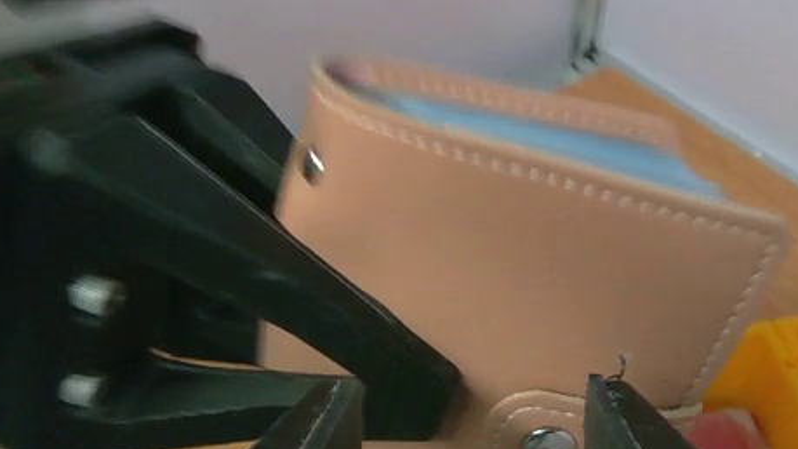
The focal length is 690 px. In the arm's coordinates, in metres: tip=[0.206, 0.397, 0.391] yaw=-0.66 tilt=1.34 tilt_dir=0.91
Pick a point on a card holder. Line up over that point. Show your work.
Card holder: at (548, 267)
Where the gripper would land: below the picture
Gap right in the picture ≈ 0.013 m
Gap up in the picture ≈ 0.025 m
Picture right, in the arm's axes = (cos(yaw), sin(yaw)) = (cos(-0.66), sin(-0.66)) = (0.790, -0.613)
Picture up, in the arm's axes = (-sin(yaw), cos(yaw)) = (0.613, 0.790)
Move = gap right × picture right + gap up × picture up = 0.013 × (0.790, -0.613) + 0.025 × (0.613, 0.790) = (0.026, 0.012) m
Goal = tip + move = (0.206, 0.397) + (0.026, 0.012) = (0.232, 0.409) m
Distance to move = √(0.026² + 0.012²) = 0.029 m
Lined up to begin with (within 0.02 m)? 0.029 ≥ 0.02, so no
